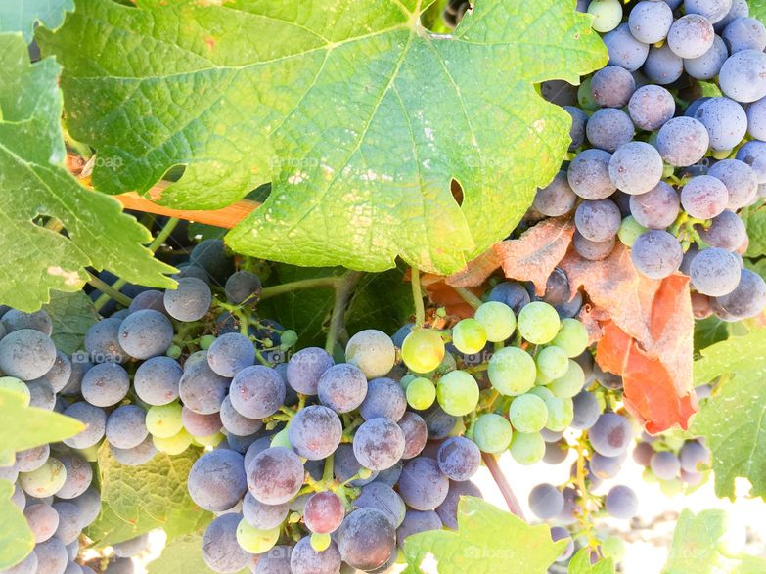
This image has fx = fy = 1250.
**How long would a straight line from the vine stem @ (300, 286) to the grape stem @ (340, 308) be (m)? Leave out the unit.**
0.017

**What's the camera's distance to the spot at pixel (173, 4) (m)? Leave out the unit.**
0.308

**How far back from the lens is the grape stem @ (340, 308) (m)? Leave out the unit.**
0.360

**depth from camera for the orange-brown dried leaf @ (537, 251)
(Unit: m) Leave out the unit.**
0.345

